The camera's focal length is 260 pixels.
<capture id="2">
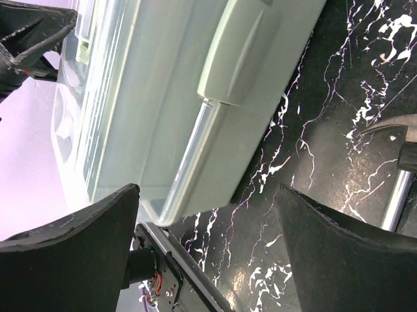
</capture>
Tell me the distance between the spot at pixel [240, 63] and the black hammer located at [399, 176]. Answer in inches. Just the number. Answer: 6.5
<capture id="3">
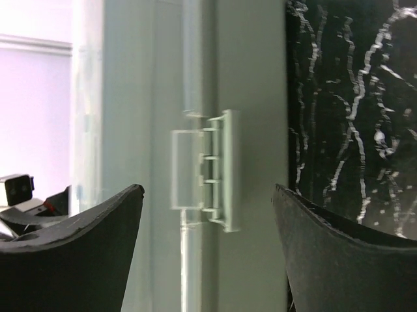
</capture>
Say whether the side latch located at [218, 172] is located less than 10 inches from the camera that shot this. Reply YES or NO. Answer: YES
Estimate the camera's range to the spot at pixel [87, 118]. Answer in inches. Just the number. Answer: 8.8
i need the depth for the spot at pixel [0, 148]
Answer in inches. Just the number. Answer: 27.5
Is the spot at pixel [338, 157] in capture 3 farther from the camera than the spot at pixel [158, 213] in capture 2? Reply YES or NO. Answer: NO
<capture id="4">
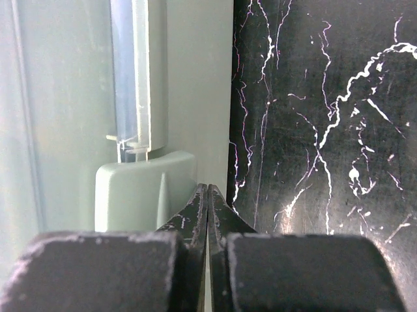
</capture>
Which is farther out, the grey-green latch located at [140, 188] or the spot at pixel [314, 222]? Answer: spot at pixel [314, 222]
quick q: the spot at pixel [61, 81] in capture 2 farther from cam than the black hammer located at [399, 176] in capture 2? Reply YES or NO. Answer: YES
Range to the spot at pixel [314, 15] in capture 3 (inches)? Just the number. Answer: 9.6
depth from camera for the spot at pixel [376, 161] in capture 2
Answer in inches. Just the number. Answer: 9.3
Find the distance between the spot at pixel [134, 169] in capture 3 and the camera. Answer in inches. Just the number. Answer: 8.6
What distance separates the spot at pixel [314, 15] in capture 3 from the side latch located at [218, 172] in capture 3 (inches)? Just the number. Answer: 7.1
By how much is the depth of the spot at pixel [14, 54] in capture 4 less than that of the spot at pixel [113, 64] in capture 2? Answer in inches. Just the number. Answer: 4.1
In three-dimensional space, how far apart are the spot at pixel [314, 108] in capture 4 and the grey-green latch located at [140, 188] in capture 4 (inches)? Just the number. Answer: 5.3
